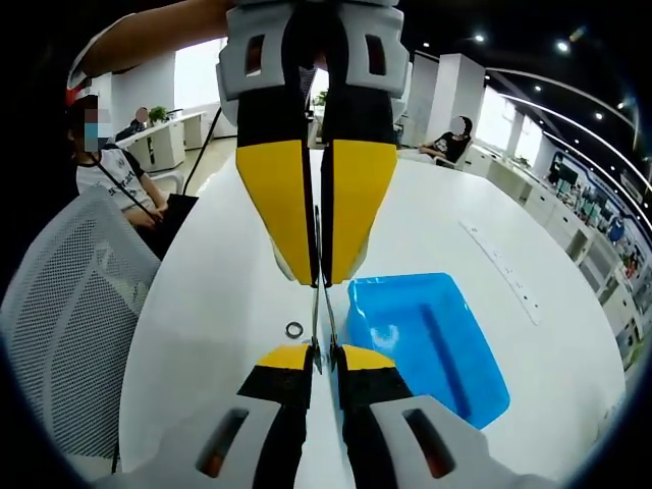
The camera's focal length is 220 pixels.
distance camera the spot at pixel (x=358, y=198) About 6.5 centimetres.
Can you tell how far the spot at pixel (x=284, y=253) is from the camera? About 6.9 centimetres.
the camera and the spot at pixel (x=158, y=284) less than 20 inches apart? Yes.
